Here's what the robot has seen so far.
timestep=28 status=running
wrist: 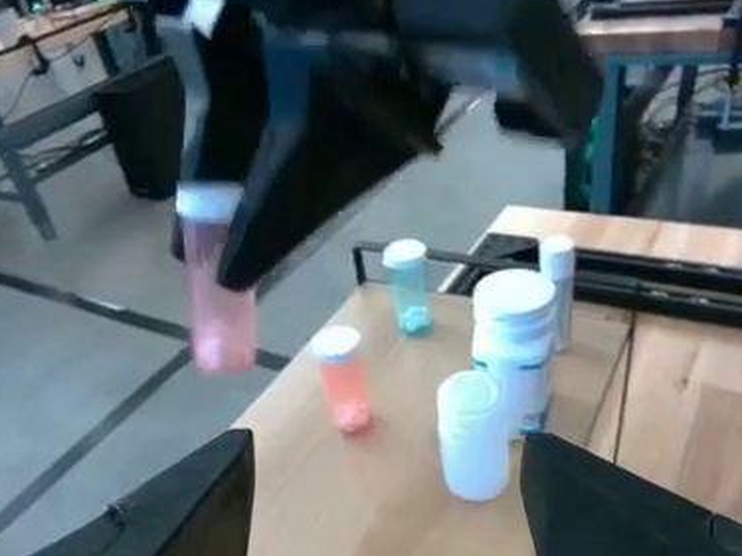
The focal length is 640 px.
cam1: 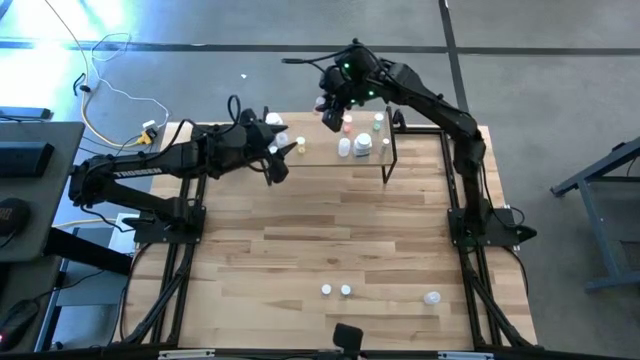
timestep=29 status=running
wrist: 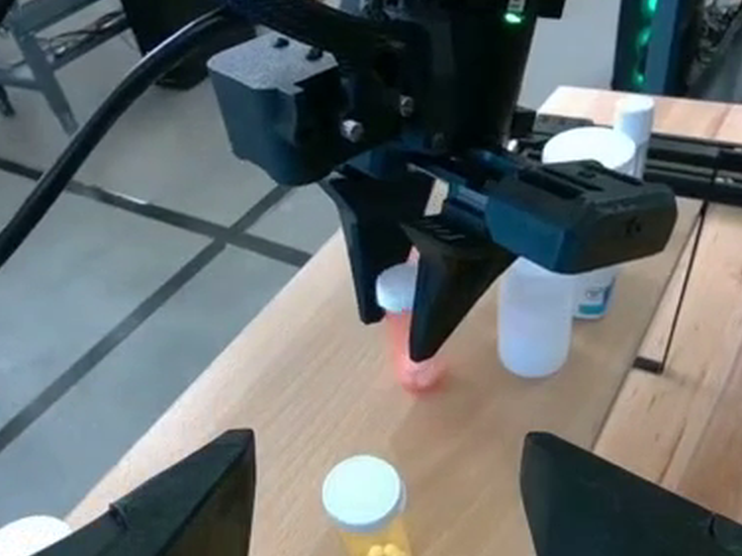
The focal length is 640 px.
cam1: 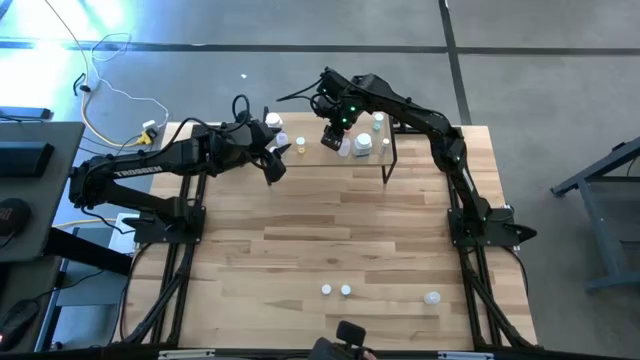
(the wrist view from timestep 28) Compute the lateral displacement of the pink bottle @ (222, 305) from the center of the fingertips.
51 millimetres to the left.
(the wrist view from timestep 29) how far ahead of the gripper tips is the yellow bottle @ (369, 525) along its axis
Approximately 77 millimetres.
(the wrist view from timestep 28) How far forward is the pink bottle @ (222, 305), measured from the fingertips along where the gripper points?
Approximately 114 millimetres.
